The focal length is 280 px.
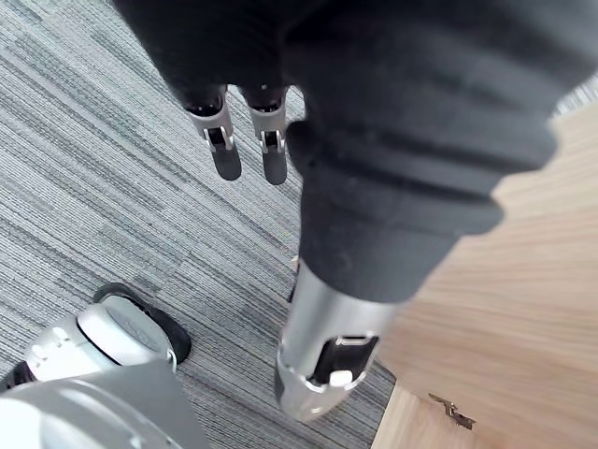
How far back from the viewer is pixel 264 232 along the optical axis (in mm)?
627

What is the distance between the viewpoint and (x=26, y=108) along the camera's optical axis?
0.478 m

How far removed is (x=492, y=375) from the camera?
37.3cm

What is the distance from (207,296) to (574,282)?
0.534 meters

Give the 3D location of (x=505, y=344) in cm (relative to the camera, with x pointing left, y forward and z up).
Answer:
(-22.0, 31.3, -12.4)

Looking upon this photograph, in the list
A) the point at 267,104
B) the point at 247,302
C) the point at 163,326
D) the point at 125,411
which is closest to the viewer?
the point at 267,104

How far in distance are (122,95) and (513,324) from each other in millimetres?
712

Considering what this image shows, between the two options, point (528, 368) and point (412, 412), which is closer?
point (528, 368)

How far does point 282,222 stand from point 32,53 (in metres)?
0.544

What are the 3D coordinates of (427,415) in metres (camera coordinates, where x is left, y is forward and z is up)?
(-0.280, 0.654, -0.423)

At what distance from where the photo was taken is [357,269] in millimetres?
52

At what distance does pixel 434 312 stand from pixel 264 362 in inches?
14.75

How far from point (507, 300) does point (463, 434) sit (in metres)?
0.627

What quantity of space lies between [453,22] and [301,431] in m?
0.717

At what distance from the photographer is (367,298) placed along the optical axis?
0.180ft

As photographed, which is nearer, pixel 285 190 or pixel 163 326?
pixel 163 326

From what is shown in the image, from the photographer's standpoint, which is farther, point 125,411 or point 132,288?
point 132,288

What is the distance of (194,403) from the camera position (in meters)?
0.524

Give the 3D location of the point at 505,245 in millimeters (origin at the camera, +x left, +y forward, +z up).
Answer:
(-160, 227, -10)

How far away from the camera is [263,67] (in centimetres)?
6.2

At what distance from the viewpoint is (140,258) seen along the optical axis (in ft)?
1.706

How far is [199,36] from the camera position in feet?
0.178

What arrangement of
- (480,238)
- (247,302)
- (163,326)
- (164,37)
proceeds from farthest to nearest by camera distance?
1. (247,302)
2. (163,326)
3. (480,238)
4. (164,37)
